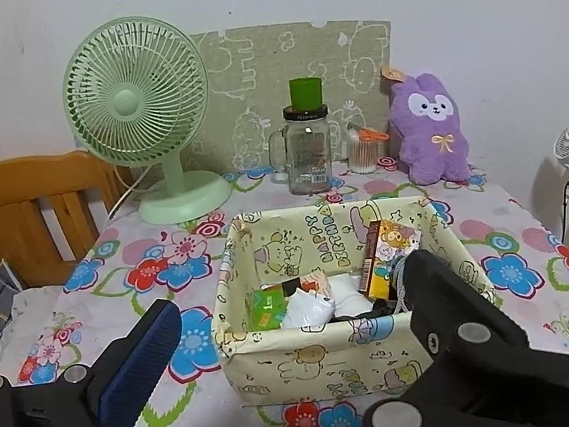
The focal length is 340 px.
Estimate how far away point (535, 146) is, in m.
0.74
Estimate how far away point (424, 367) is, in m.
0.23
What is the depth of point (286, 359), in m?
0.20
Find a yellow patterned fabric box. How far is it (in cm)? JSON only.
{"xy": [359, 356], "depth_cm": 21.0}
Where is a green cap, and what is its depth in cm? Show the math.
Location: (304, 89)
Edges: (304, 77), (306, 111)
Size in the image = √((306 − 304)² + (111 − 77)²) = 34 px
True size ≈ 5.2 cm
Depth = focal length × true size / size in the image = 340 × 5.2 / 34 = 52.0 cm
